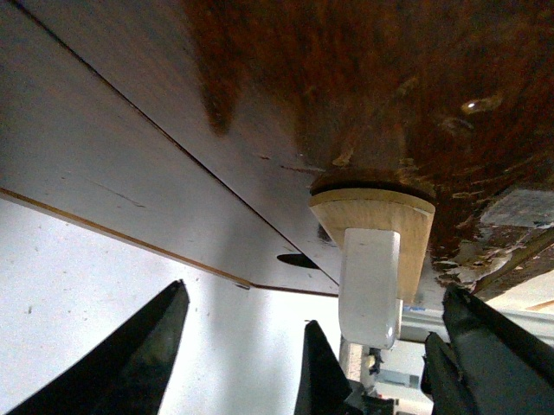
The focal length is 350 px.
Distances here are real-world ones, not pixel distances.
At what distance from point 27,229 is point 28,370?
0.065m

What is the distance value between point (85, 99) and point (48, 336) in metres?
0.152

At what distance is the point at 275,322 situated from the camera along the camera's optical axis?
42.7 cm

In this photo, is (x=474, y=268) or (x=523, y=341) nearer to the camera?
(x=523, y=341)

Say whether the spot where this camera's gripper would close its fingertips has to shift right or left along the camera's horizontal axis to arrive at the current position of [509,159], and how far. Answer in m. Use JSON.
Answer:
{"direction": "right", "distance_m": 0.029}

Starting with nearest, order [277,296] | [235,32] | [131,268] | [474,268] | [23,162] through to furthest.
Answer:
1. [235,32]
2. [23,162]
3. [474,268]
4. [131,268]
5. [277,296]

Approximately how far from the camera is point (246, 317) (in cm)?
35.9

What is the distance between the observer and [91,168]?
0.307 ft

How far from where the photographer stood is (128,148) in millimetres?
77

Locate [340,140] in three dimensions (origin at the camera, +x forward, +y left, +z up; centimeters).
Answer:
(5.8, -1.1, 1.2)

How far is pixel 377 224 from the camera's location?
0.084 metres

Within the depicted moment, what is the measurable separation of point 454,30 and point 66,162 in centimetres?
9.5

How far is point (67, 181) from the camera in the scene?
0.357 ft

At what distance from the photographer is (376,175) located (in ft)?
0.226

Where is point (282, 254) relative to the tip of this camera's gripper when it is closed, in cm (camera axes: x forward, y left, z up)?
(6.9, 0.6, 0.1)

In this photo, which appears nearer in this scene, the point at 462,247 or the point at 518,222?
the point at 518,222

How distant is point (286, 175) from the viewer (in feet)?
0.249

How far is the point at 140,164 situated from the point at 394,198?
6.0cm

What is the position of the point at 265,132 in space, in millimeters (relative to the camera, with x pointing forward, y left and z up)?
(60, 2, 14)

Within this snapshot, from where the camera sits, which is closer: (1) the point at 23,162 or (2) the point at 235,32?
(2) the point at 235,32

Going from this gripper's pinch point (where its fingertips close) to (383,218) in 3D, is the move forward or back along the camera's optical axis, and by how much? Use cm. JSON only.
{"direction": "back", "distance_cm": 2.2}

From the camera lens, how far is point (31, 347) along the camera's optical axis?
0.159 m

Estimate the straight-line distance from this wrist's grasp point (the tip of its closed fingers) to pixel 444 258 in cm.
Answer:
5.6

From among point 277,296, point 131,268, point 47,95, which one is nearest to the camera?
point 47,95

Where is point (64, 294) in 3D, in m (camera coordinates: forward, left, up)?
(0.173, 0.107, -0.041)

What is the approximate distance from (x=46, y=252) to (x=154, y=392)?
0.383 ft

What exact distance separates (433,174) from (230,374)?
1.057ft
